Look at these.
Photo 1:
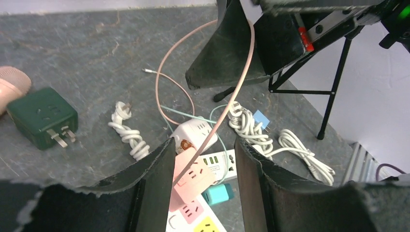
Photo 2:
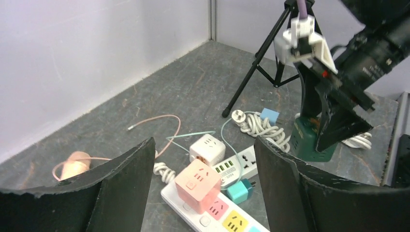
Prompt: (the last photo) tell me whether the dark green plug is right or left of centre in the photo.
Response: Right.

